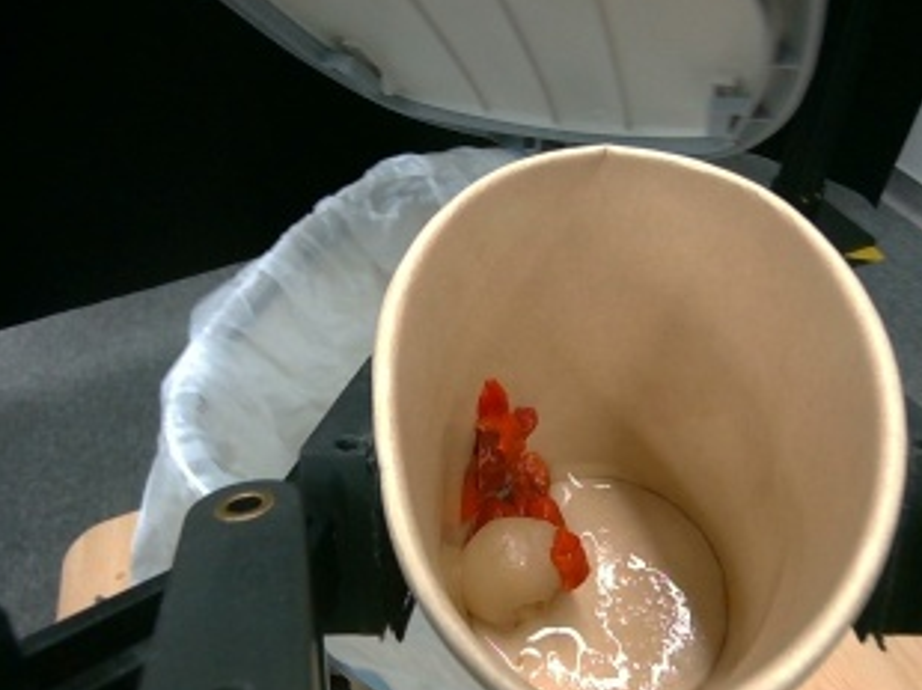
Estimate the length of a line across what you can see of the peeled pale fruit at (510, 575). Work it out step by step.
Real size ≈ 1.7 cm
Opposite edges: (510, 518), (510, 629)
Size in pixels = 629 − 518 = 111 px
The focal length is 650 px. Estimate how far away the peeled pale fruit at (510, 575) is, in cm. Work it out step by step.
Depth = focal length × real size ÷ size in pixels = 650 × 1.7 ÷ 111 = 10.0 cm
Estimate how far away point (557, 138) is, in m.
0.288
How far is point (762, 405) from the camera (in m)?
0.105
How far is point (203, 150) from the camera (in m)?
0.929
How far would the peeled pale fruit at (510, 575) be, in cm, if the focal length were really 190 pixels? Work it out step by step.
Depth = focal length × real size ÷ size in pixels = 190 × 1.7 ÷ 111 = 2.9 cm
